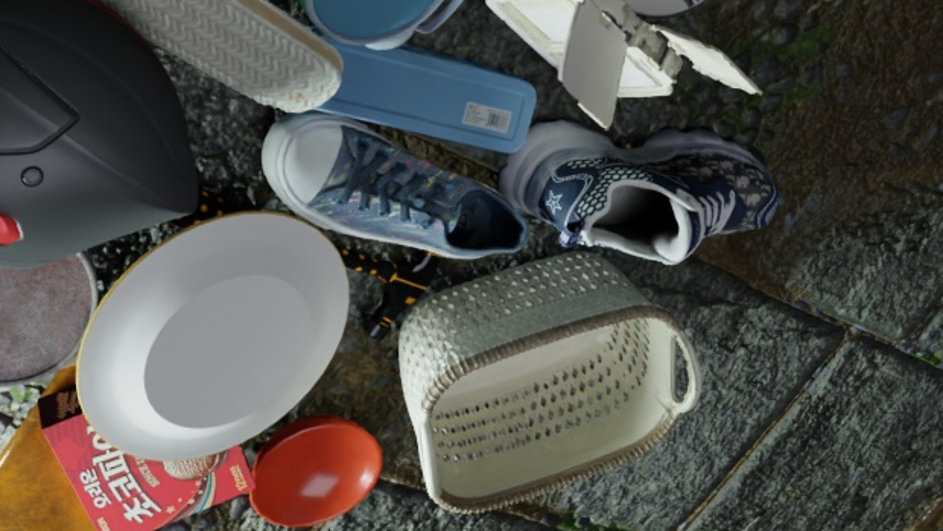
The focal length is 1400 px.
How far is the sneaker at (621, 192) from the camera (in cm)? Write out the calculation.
Edge pixels: (499, 183), (780, 202)
Actual size parallel to the image plane ≈ 23.5 cm
Size in pixels = √((780 − 499)² + (202 − 183)²) = 282 px
Distance from the camera = focal length × actual size ÷ size in pixels = 1400 × 23.5 ÷ 282 = 116.7 cm
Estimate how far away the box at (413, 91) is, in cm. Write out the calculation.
Edge pixels: (341, 74), (532, 118)
Actual size parallel to the image plane ≈ 15.3 cm
Size in pixels = √((532 − 341)² + (118 − 74)²) = 196 px
Distance from the camera = focal length × actual size ÷ size in pixels = 1400 × 15.3 ÷ 196 = 109.3 cm
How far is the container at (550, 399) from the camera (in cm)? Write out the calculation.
Edge pixels: (411, 424), (685, 332)
Actual size parallel to the image plane ≈ 24.9 cm
Size in pixels = √((685 − 411)² + (424 − 332)²) = 289 px
Distance from the camera = focal length × actual size ÷ size in pixels = 1400 × 24.9 ÷ 289 = 120.6 cm
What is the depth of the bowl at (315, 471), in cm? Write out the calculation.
Edge pixels: (252, 468), (382, 468)
Actual size parallel to the image plane ≈ 11.6 cm
Size in pixels = 382 − 252 = 130 px
Distance from the camera = focal length × actual size ÷ size in pixels = 1400 × 11.6 ÷ 130 = 124.9 cm
